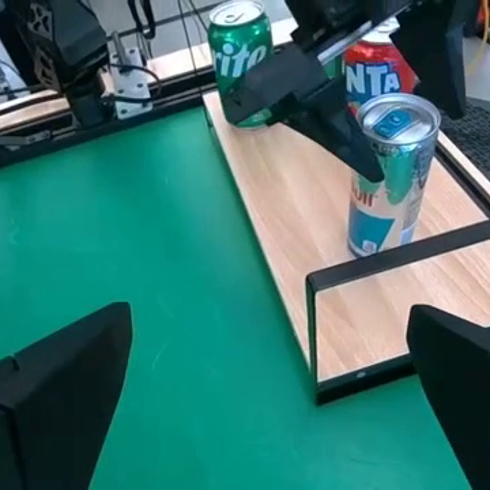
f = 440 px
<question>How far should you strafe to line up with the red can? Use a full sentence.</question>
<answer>To line the gripper up with the red can, it needs to move 0.116 meters right.</answer>
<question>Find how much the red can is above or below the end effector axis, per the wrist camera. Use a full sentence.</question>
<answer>In gripper coordinates, the vertical delta from the gripper's pointing axis to the red can is 0.062 meters up.</answer>
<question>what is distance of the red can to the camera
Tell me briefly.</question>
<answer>The red can is at a depth of 0.380 meters.</answer>
